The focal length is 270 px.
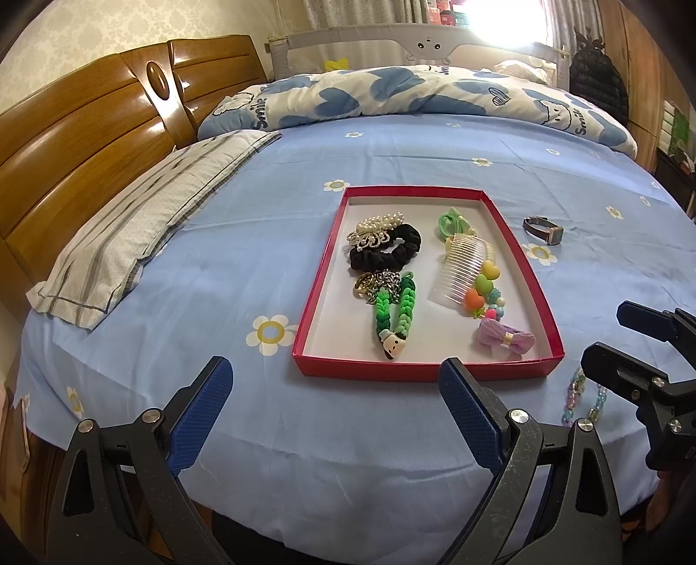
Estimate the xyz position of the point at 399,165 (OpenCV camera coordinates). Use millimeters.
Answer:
(123, -232, 469)

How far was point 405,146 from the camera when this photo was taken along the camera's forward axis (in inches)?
21.29

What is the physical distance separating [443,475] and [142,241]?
502 mm

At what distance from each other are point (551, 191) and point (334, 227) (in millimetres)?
427

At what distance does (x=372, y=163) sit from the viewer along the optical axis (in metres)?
0.49

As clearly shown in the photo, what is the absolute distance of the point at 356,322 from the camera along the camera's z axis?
23.5cm

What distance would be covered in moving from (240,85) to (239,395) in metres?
1.55

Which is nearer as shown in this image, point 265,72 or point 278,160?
point 278,160

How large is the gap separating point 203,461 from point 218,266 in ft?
0.79

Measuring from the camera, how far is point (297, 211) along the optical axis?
0.40m

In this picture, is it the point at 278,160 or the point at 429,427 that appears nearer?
the point at 429,427

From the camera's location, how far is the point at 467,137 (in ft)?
1.87

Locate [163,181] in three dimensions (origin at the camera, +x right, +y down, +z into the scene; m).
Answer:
(-0.403, -0.246, 0.499)

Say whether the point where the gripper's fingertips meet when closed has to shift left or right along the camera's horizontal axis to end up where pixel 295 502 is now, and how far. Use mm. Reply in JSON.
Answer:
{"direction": "left", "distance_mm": 26}

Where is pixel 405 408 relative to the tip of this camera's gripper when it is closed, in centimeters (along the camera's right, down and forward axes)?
(4.9, 5.1, 4.0)

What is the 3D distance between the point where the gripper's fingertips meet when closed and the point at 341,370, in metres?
0.06

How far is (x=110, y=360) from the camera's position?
0.749 feet

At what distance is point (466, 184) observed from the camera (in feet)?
1.31

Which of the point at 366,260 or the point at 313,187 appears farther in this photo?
the point at 313,187

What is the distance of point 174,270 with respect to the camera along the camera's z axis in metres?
0.34

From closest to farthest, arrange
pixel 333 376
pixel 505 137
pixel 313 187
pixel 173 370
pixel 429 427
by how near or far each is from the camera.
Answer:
1. pixel 429 427
2. pixel 333 376
3. pixel 173 370
4. pixel 313 187
5. pixel 505 137

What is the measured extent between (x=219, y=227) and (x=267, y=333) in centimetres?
25.0

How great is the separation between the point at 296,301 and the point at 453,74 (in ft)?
3.59

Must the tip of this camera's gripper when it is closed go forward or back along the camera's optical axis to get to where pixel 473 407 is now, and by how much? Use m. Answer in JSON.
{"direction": "back", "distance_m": 0.053}

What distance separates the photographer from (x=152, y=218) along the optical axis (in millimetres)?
392

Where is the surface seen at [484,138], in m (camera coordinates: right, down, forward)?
(0.402, -0.399, 0.563)

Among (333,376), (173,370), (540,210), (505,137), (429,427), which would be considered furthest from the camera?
(505,137)
